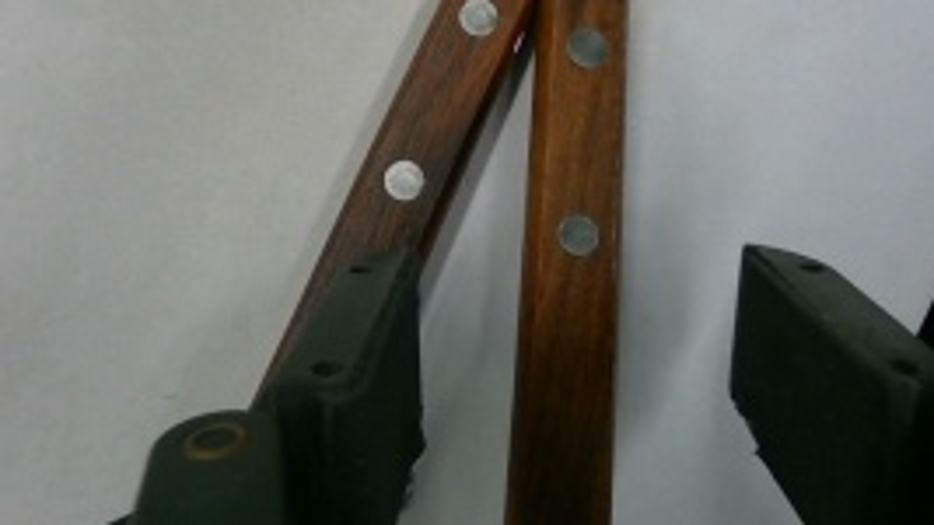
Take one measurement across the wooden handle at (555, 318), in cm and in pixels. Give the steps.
True size ≈ 1.4 cm
Endpoints: (522, 317), (616, 321)
Size in the image = √((616 - 522)² + (321 - 317)²) = 94 px
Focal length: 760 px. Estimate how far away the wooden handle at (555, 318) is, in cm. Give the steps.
Distance from the camera = focal length · true size / size in the image = 760 · 1.4 / 94 = 11.3 cm
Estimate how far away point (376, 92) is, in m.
0.12
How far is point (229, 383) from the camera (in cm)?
11.9
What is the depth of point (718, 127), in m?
0.12
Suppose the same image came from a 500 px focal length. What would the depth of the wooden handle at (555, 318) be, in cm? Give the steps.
Distance from the camera = focal length · true size / size in the image = 500 · 1.4 / 94 = 7.4 cm
